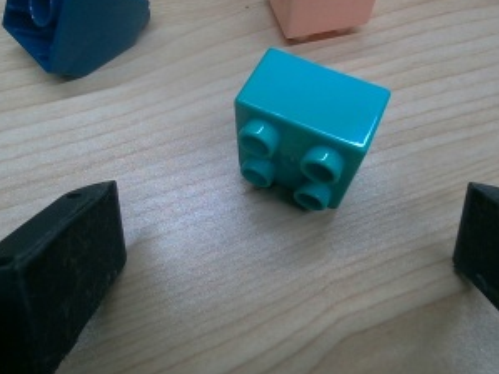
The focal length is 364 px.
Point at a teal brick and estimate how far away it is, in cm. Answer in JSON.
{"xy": [309, 122], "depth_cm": 8.0}
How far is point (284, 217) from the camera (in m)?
0.10
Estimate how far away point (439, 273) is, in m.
0.10
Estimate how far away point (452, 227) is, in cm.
10.2
